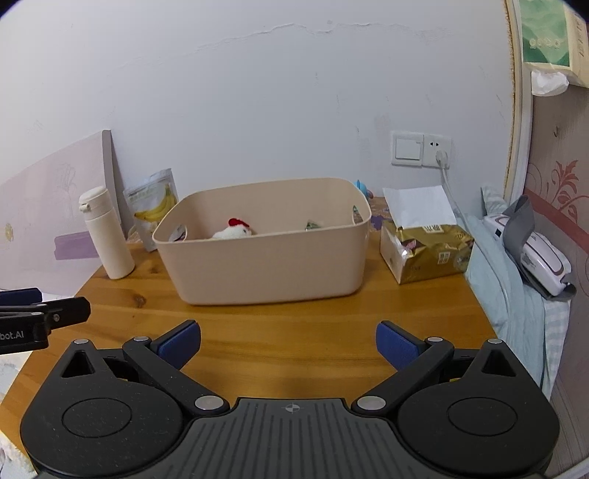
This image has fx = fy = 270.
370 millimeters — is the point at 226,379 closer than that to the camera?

Yes.

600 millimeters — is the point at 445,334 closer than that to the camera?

Yes.

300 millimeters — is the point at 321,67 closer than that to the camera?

No.

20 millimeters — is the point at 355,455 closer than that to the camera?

No.

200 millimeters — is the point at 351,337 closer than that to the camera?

No.

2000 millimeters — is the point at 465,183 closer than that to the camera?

Yes.

